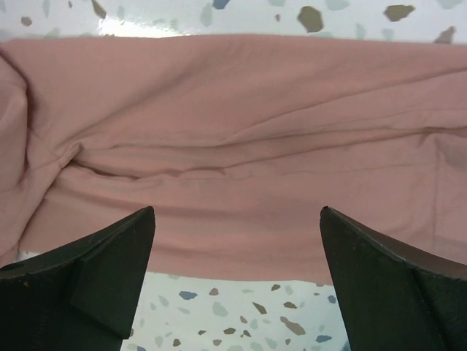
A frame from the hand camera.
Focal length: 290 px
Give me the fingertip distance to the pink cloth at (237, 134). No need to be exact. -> 116mm
